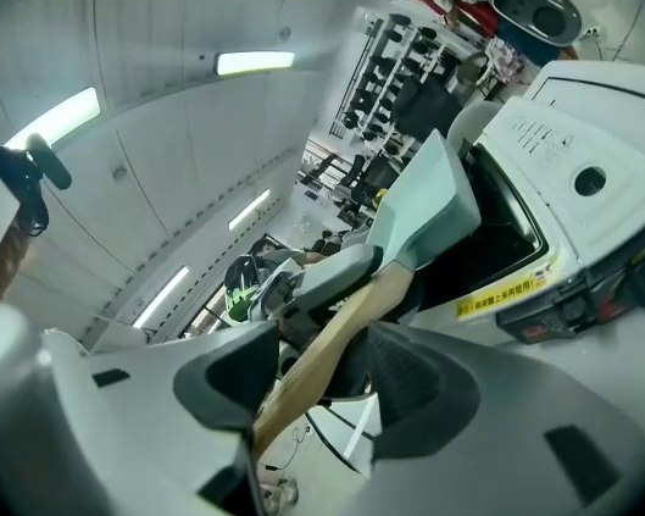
For this image, is the surface at (x=302, y=104) less than 7 meters away from the camera? (yes/no)
Answer:
Yes.
What distance is the surface at (x=205, y=250) from the camera at, in m?
Answer:
3.12 meters.
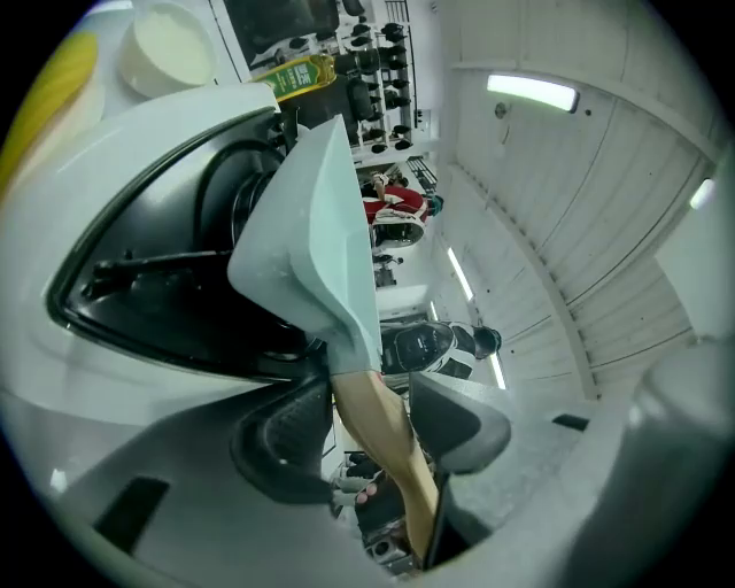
For this image, is the surface at (x=410, y=213) less than 0.6 meters away from the camera? (yes/no)
Answer:
No.
What distance is the surface at (x=510, y=216) from the camera at, in m?
Answer:
1.95 meters.
